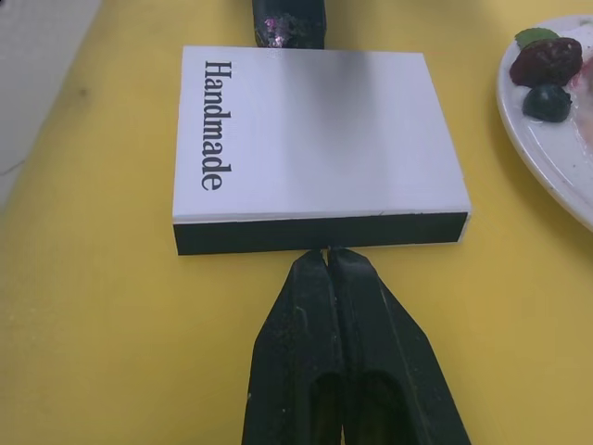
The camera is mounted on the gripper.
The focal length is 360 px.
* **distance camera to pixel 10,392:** 3.3 inches.
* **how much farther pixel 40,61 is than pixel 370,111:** 1.0 inches.
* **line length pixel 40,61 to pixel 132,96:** 2.0 inches.
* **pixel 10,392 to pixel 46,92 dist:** 4.2 inches.
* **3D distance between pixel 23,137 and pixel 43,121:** 0.4 inches.
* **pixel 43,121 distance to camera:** 4.8 inches.
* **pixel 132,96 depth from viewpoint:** 5.0 inches.
